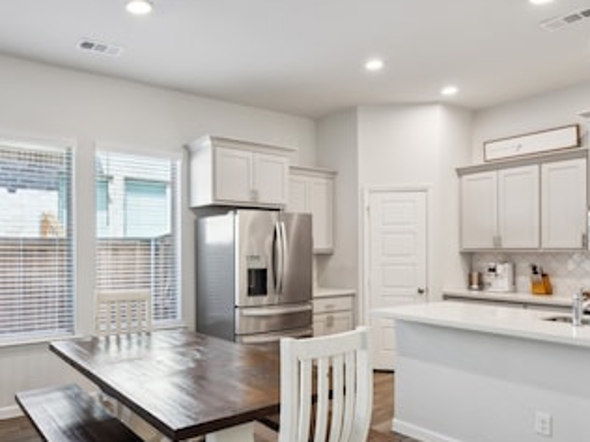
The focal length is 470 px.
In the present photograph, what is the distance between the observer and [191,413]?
1.71m

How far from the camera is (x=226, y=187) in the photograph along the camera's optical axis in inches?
179

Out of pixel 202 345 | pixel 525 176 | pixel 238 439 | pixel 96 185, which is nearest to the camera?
pixel 238 439

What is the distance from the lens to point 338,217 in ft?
18.6

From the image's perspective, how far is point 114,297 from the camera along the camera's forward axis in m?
3.29

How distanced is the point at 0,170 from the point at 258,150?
7.74 feet

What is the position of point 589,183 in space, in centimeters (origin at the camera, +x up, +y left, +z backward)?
(31, -260, -465)

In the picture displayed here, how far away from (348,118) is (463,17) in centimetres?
219

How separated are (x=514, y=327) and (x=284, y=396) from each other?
5.83 ft

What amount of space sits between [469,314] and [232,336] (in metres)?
2.02

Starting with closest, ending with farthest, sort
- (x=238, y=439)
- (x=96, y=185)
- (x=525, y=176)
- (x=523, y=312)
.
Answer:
(x=238, y=439) → (x=523, y=312) → (x=96, y=185) → (x=525, y=176)

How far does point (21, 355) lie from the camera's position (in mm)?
3587

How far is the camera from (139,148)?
4.36 metres

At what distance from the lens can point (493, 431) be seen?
3.02 metres

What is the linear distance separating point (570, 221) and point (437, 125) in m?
1.60

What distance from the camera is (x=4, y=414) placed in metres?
3.46

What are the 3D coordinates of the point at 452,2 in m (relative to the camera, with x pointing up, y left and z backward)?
(1.40, -0.99, -3.32)

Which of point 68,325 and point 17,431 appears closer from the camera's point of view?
point 17,431

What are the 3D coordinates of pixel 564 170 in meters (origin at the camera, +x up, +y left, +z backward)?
(0.45, -2.49, -4.84)

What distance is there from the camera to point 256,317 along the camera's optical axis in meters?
4.38

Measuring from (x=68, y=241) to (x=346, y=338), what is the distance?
306cm

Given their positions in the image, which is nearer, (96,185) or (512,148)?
(96,185)

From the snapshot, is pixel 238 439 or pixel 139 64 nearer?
pixel 238 439
